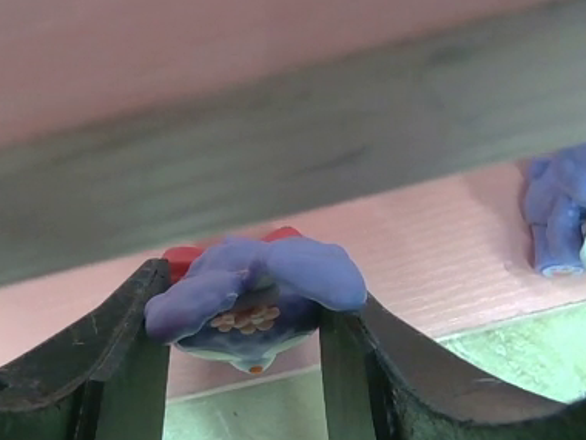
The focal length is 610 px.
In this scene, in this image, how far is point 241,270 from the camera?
0.406 feet

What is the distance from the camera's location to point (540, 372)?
7.97 inches

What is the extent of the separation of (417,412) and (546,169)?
0.135 meters

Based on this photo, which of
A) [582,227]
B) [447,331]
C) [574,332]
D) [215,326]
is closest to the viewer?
[215,326]

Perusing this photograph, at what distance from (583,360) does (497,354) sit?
27 millimetres

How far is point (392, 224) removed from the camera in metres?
0.192

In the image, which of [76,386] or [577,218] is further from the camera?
[577,218]

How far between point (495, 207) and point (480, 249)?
14 mm

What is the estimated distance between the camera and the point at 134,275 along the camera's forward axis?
13.2 centimetres

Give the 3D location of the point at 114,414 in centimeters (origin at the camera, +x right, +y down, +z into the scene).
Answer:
(-2.4, 2.6, 7.9)

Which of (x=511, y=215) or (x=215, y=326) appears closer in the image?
(x=215, y=326)

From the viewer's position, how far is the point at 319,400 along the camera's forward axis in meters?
0.205

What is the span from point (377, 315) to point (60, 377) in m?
0.054

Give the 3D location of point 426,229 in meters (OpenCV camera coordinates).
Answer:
(0.041, 0.003, 0.191)

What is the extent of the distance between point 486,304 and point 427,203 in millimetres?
35

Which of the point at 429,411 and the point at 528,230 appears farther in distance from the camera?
the point at 528,230

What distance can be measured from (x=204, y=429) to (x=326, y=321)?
3.95 inches

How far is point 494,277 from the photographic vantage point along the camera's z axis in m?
0.185

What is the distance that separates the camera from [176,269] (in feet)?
0.453

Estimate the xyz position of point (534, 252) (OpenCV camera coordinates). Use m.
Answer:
(0.070, 0.009, 0.182)

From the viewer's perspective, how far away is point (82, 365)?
8.2 centimetres

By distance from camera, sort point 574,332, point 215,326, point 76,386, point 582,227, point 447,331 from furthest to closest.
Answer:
1. point 574,332
2. point 447,331
3. point 582,227
4. point 215,326
5. point 76,386

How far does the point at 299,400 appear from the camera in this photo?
205 mm
